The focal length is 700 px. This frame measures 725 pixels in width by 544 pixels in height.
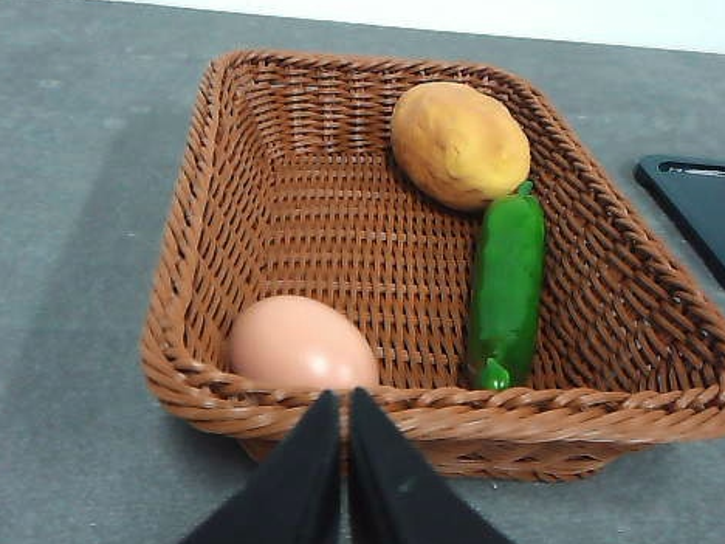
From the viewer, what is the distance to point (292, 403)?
0.203 m

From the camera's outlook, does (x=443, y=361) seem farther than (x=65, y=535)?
Yes

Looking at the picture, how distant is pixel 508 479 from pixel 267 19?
0.547 meters

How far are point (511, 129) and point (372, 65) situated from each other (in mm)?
104

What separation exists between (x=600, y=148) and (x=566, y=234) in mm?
219

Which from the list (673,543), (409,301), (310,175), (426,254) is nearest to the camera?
(673,543)

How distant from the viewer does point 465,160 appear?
35.8 centimetres

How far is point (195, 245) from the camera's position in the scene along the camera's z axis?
0.251 m

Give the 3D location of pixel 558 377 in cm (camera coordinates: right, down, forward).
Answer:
(8.0, 4.3, 29.4)

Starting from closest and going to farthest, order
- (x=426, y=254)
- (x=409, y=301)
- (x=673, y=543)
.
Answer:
(x=673, y=543) → (x=409, y=301) → (x=426, y=254)

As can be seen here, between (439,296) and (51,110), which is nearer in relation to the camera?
(439,296)

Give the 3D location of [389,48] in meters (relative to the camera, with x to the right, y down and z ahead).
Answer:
(0.025, -0.208, 0.646)

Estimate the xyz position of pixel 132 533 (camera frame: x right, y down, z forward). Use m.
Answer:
(-0.074, 0.084, 0.228)

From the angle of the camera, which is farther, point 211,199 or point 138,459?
point 211,199

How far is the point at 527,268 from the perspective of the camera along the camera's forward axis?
30.7 centimetres

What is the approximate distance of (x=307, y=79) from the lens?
420 millimetres

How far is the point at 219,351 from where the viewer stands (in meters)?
0.254

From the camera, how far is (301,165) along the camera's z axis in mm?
426

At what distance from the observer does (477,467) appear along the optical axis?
0.251 m

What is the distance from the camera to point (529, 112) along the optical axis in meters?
0.399

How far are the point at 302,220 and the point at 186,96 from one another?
0.192 metres

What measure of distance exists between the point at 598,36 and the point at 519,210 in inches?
18.98

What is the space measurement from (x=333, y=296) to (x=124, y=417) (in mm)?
108
